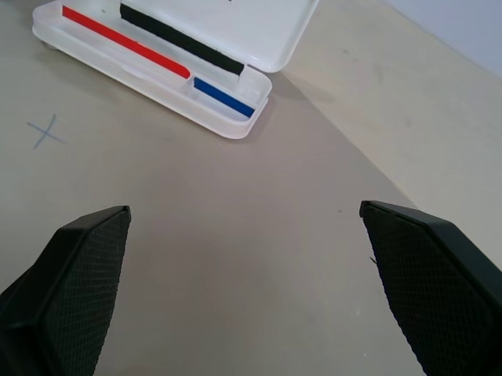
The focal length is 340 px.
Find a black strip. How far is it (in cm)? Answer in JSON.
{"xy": [178, 41], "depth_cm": 31.2}
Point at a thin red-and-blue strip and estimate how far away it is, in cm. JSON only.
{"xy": [140, 48], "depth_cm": 27.4}
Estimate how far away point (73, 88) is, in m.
0.257
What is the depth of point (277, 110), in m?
0.315
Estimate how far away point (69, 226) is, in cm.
7.7
